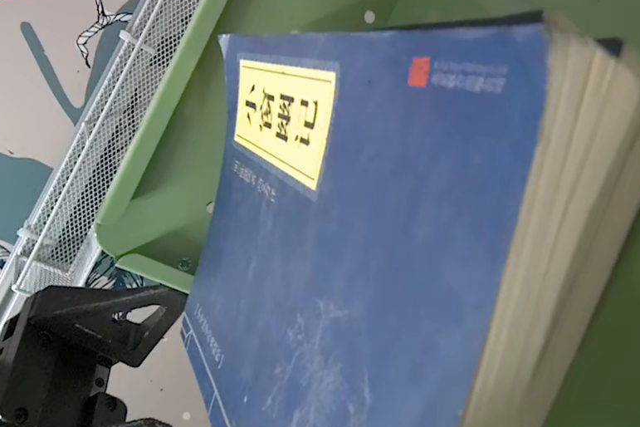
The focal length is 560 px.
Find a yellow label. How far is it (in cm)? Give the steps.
Position in the image: (285, 95)
Opposite edges: (276, 166), (288, 67)
Apparent size = √((288 - 276)² + (166 - 67)²) = 100 px
Physical size ≈ 3.1 cm
Distance from the camera = focal length · physical size / apparent size = 560 · 3.1 / 100 = 17.4 cm
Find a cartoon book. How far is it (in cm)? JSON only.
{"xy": [439, 167], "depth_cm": 11.1}
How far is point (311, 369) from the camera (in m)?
0.142
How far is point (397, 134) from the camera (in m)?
0.125
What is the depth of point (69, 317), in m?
0.302
